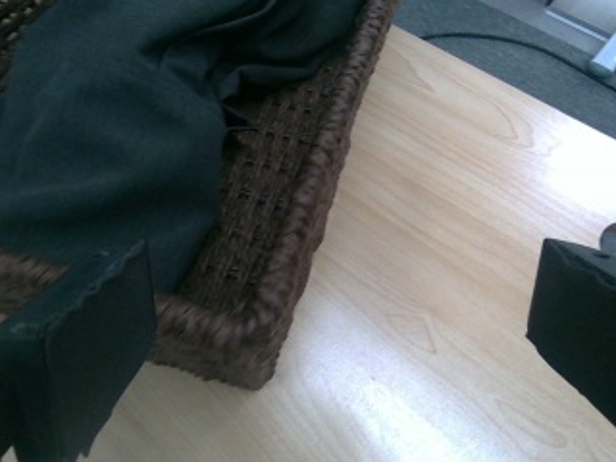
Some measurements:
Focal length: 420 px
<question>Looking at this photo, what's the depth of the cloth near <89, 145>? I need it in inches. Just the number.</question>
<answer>7.8</answer>
